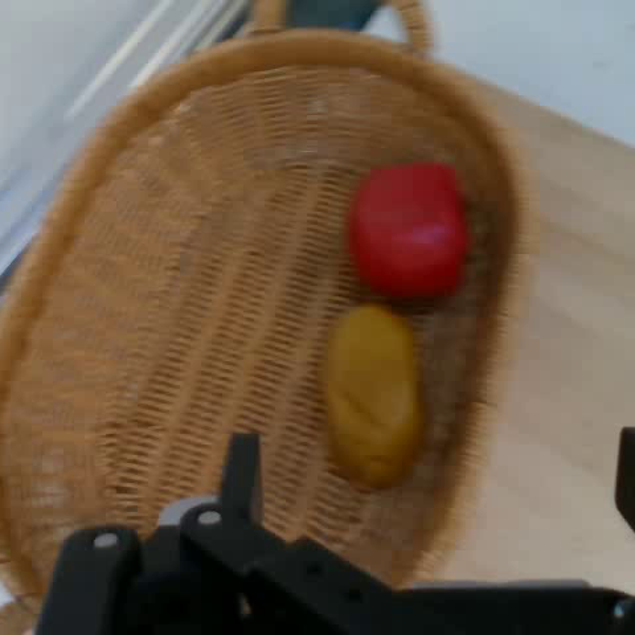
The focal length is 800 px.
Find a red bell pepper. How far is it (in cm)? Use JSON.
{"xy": [408, 229], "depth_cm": 41.3}
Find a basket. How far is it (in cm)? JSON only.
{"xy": [155, 332], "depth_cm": 49.0}
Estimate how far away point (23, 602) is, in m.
0.37
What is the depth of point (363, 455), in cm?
40.2
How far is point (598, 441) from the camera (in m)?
0.42
